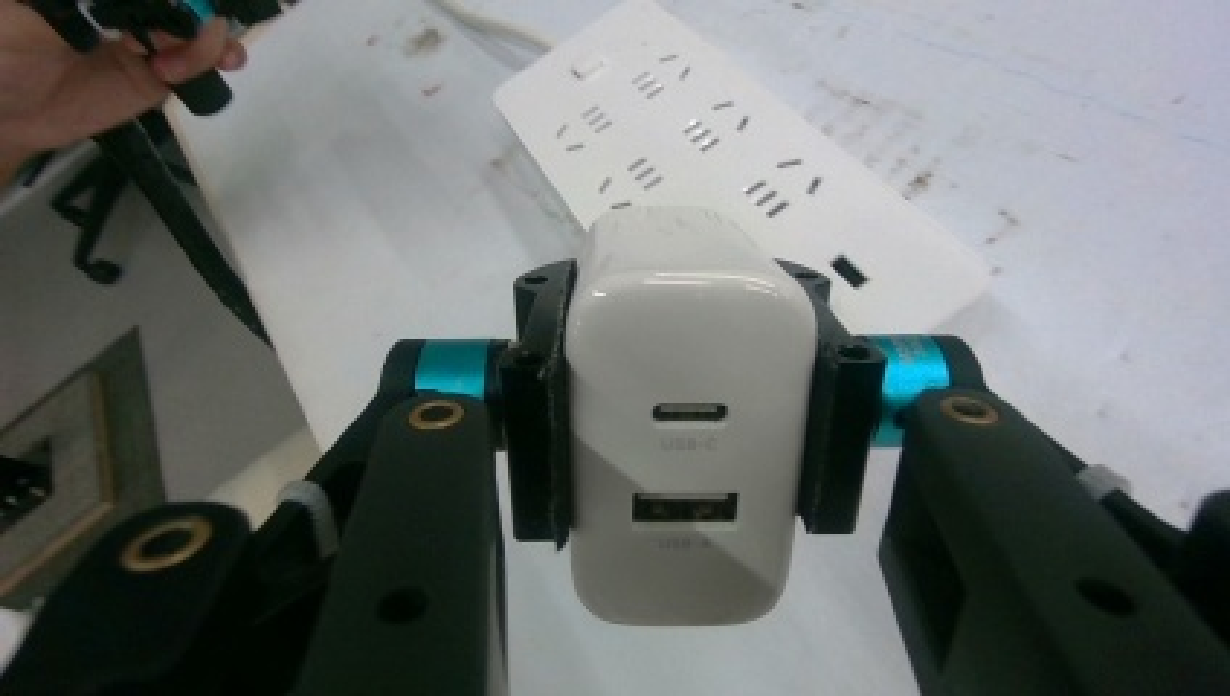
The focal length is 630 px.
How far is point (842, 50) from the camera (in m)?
0.273
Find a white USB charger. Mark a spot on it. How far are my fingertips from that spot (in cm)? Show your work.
Where the fingertips would meet: at (664, 384), depth ~ 11.2 cm
White USB charger: at (686, 427), depth ~ 8.6 cm
Forward = object depth - fingertip depth = 8.6 - 11.2 = -2.6 cm
Right of the fingertips ~ 0.1 cm
Down from the fingertips ~ 0.4 cm
Total distance = sqrt(forward**2 + right**2 + down**2) = sqrt((-2.6)**2 + 0.1**2 + 0.4**2) = 2.6 cm
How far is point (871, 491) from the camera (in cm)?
18.5
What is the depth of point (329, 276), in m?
0.320
